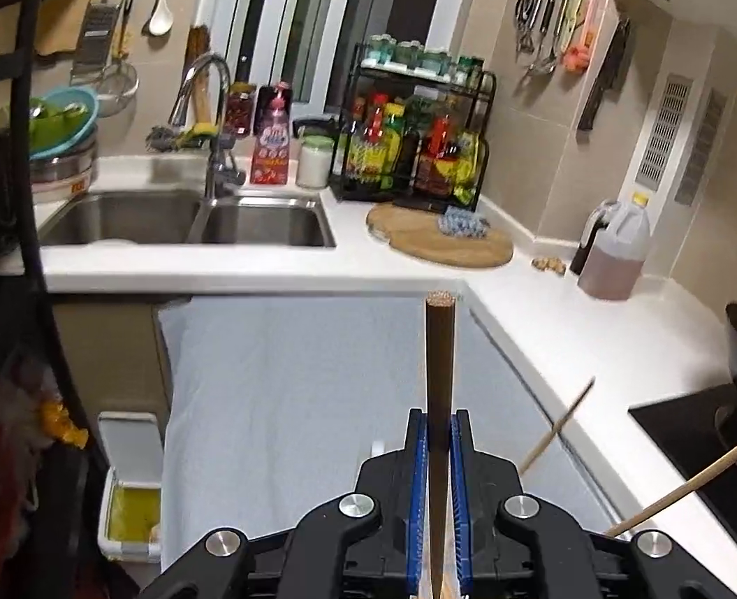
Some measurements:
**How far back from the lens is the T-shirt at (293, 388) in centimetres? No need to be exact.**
I don't see any T-shirt in this image.

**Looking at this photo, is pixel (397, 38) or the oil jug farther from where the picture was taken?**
Pixel (397, 38), I'd say.

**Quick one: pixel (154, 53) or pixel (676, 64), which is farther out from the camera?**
Pixel (154, 53) is further.

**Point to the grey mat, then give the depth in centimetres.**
(299, 377), 58 cm

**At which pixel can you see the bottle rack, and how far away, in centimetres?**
(418, 138), 113 cm

